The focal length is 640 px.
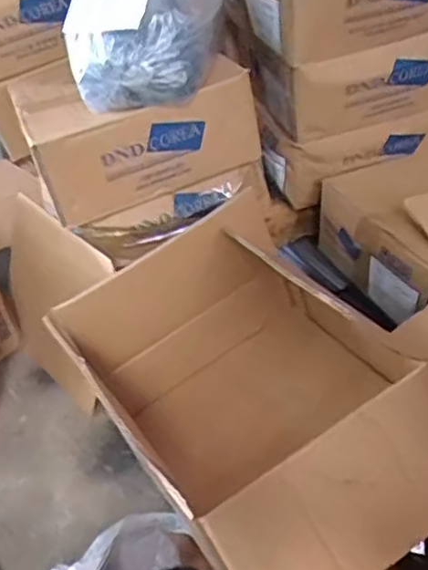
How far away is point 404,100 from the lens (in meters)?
0.989

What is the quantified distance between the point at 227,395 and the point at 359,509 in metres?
0.359

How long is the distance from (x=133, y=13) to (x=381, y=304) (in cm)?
55.5

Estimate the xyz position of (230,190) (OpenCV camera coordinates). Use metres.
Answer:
(0.026, -0.148, 0.995)

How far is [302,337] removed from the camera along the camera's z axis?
962mm

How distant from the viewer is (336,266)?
109.5 cm

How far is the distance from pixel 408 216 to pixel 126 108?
436 mm

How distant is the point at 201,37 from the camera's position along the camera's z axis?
2.878ft

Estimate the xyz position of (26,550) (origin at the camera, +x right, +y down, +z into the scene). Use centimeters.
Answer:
(-24.1, 33.9, 85.4)

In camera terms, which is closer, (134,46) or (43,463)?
(134,46)

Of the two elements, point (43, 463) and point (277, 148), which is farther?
point (277, 148)

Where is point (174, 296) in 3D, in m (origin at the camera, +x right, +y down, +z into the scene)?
(-0.061, 0.018, 1.005)

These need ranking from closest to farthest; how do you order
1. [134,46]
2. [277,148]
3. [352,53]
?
[134,46] → [352,53] → [277,148]

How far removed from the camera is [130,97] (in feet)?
2.820

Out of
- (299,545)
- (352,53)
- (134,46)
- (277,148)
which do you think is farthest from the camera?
(277,148)

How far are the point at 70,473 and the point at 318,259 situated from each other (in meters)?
0.546

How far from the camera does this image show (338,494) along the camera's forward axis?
26.55 inches

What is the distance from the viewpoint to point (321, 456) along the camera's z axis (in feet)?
2.258

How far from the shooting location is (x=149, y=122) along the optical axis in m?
0.882

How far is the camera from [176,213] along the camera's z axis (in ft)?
3.242

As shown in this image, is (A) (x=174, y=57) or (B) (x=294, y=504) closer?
(B) (x=294, y=504)

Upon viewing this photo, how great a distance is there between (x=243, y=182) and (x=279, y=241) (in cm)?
20.6

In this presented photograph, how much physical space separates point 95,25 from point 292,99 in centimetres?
33.5
